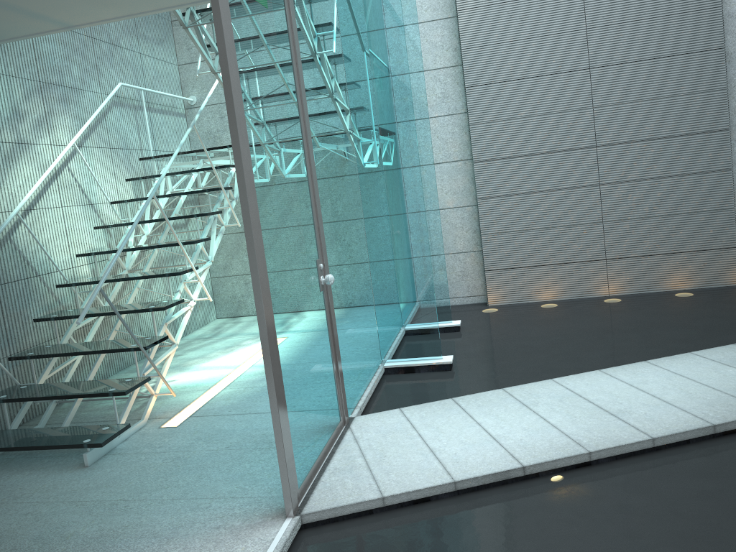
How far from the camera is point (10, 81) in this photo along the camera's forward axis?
3.83 meters

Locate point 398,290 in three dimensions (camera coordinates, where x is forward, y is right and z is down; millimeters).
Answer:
(3882, 186, 224)

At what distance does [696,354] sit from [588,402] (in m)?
0.89

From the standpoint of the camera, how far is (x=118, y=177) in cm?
483

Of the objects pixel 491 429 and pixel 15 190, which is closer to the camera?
pixel 491 429

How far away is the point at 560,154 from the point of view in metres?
5.23

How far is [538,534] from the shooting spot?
2028 millimetres

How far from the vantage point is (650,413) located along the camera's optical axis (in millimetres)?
2698

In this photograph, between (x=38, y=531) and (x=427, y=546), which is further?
(x=38, y=531)

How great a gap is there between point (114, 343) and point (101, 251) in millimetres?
837

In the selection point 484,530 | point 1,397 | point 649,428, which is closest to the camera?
point 484,530

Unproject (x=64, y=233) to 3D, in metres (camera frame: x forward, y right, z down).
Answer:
(4.16, -1.98, -0.13)

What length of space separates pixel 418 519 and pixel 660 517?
78 centimetres

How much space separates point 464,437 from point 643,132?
3.46 meters

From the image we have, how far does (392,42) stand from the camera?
370cm

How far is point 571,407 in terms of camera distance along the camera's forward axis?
9.41ft

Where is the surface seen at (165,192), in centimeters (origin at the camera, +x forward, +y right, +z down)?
(549, -174, -52)

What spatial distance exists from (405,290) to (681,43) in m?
3.08

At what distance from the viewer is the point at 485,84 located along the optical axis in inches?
208

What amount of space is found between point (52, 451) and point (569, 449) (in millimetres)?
2442

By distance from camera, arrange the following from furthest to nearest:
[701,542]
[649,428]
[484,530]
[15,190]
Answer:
[15,190] → [649,428] → [484,530] → [701,542]

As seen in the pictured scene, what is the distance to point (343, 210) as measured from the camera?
3.40 meters

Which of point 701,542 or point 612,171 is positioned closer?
point 701,542
